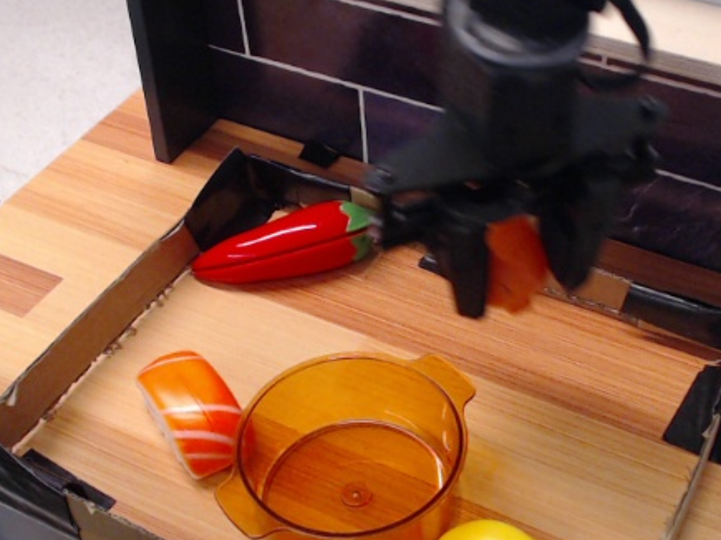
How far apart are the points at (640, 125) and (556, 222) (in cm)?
5.0
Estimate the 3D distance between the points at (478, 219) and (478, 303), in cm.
3.8
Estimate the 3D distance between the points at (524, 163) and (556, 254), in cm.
6.2
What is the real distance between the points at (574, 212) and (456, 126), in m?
0.050
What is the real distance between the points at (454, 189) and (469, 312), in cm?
4.9
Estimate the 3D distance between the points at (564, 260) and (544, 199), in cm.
3.3
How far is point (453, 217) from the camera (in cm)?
31.9
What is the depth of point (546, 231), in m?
0.371
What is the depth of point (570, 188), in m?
0.337
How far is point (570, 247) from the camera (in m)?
0.351
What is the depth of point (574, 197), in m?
0.334
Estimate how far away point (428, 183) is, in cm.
30.9
